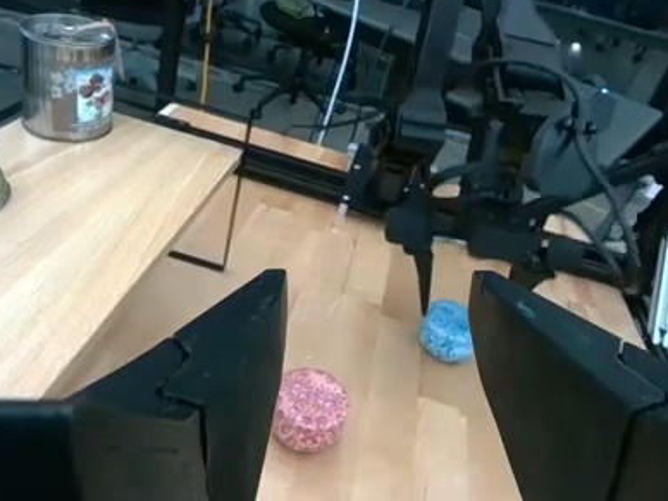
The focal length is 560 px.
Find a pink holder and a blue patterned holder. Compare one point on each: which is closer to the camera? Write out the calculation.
Pink holder: at (310, 408), depth ~ 43.7 cm
Blue patterned holder: at (445, 329), depth ~ 55.9 cm
Compare the depths: 43.7 < 55.9
Closer to the camera: pink holder
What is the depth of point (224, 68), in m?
3.52
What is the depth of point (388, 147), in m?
0.75
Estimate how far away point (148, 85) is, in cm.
294.4
